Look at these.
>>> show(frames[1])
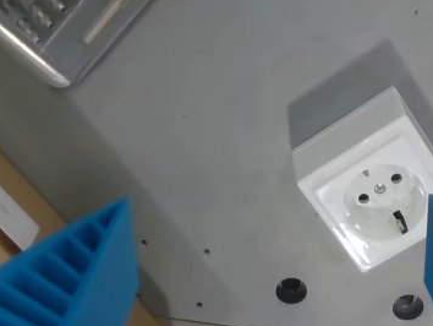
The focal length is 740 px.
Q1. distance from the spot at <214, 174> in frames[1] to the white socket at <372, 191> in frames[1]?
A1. 0.09 m.

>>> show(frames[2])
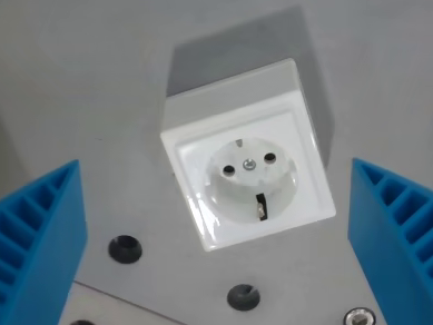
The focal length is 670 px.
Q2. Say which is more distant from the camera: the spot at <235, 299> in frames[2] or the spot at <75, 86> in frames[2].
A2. The spot at <235, 299> in frames[2].

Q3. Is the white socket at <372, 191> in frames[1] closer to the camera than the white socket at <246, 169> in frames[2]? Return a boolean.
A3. False

